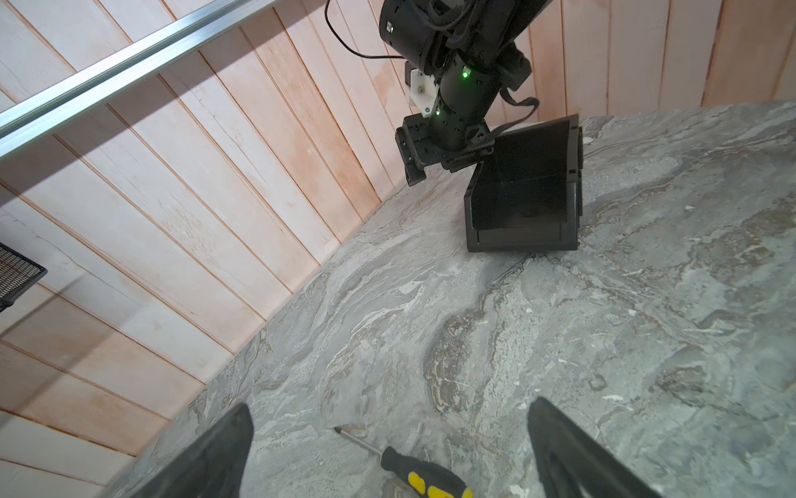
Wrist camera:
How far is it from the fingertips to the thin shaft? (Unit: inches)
around 9.8 in
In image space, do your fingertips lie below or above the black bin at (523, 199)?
below
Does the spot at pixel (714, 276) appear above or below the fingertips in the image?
above
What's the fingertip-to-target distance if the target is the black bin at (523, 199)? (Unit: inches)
around 15.4 in
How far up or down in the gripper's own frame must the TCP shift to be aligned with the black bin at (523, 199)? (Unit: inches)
1.2 in down
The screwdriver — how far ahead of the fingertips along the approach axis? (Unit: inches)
around 2.2 in
